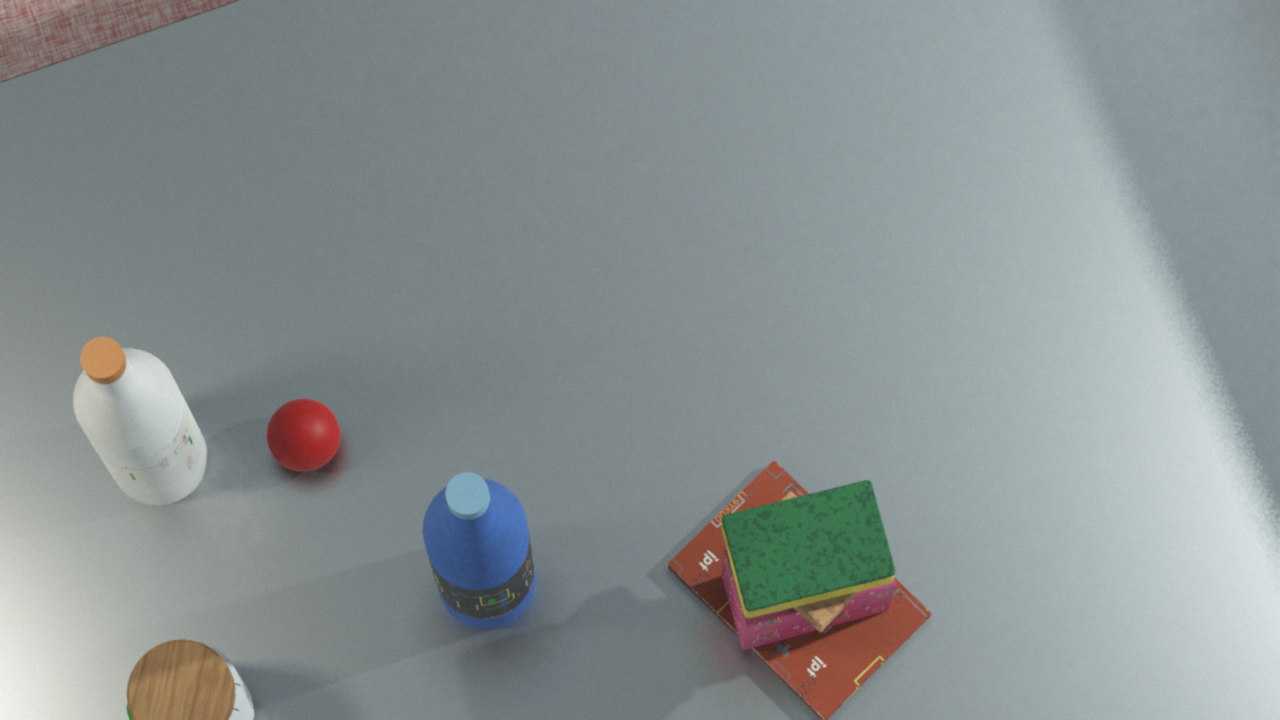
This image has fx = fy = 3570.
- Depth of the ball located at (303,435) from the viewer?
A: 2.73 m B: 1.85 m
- A
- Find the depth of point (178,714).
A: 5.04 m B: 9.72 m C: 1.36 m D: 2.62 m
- D
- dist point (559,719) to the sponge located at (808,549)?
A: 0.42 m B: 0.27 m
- B
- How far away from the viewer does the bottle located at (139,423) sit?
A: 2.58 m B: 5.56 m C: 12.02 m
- A
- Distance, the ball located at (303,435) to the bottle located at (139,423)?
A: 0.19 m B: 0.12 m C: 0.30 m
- A
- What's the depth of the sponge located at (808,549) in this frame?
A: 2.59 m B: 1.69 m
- A
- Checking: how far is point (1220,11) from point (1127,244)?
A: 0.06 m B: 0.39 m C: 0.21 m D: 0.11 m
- C
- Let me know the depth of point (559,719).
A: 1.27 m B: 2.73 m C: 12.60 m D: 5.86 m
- B
